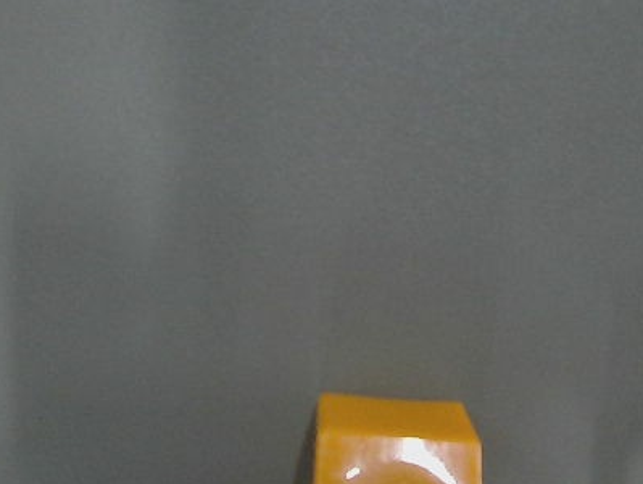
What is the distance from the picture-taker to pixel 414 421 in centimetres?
14.9

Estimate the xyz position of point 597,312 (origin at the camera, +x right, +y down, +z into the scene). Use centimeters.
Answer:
(5.9, 1.5, 15.9)

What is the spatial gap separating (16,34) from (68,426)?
8.3 centimetres

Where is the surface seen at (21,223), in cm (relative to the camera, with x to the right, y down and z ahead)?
(-6.2, -0.4, 15.6)

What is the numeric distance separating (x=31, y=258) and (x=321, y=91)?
7.0cm

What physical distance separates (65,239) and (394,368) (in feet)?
0.244

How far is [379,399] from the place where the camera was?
0.526ft

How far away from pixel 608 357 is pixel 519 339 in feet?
0.065

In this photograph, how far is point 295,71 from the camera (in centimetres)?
15.0

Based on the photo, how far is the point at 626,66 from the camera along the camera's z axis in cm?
15.0

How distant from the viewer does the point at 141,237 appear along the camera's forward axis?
0.156 meters

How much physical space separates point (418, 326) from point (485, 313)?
0.015 metres

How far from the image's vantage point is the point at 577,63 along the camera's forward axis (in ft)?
0.491

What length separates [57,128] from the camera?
152 millimetres

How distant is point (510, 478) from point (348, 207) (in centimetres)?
7.0

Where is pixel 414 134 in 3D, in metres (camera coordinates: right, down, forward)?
(0.019, -0.022, 0.152)

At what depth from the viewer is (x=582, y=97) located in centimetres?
15.1

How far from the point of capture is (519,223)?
0.511ft
